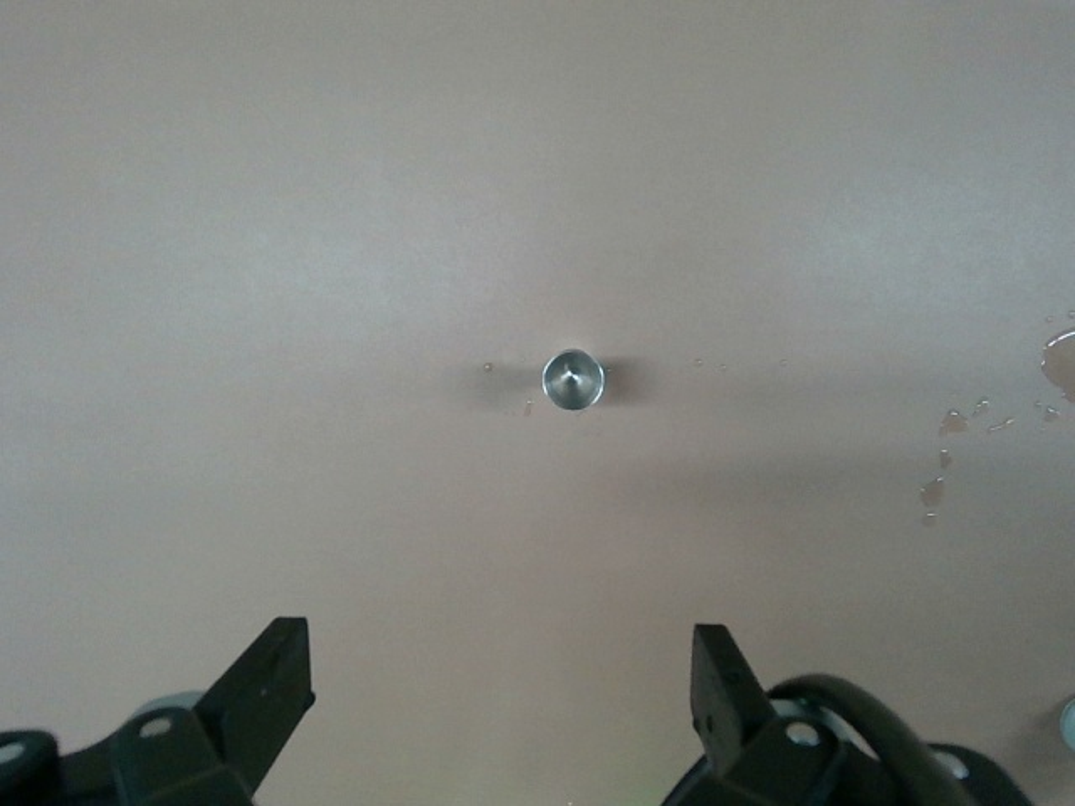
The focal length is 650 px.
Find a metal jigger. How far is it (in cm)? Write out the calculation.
Pixel: (573, 378)
Edges: (552, 359), (595, 402)
Span in pixels = sqrt((595 - 552)^2 + (402 - 359)^2) = 61 px
Physical span ≈ 5.8 cm
Depth = focal length * physical span / span in pixels = 650 * 5.8 / 61 = 61.8 cm
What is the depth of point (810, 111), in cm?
58.7
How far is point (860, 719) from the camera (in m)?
0.129
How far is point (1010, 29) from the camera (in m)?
0.571
